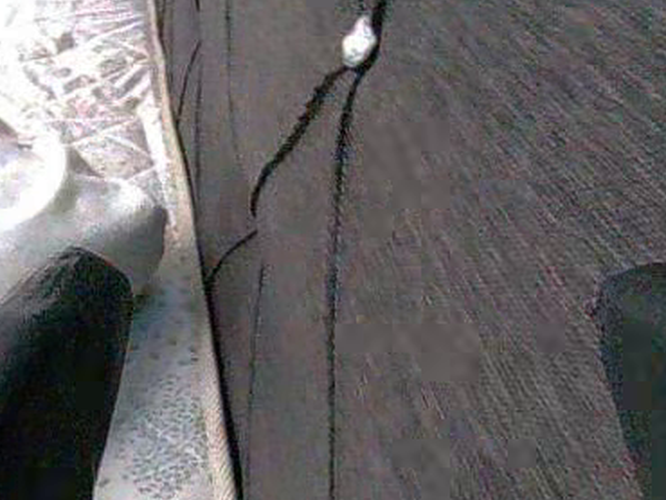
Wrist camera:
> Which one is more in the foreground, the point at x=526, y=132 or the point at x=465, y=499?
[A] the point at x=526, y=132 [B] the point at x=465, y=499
A
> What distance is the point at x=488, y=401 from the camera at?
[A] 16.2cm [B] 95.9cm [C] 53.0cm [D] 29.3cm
A
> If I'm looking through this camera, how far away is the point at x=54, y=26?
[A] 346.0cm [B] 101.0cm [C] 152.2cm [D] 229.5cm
B
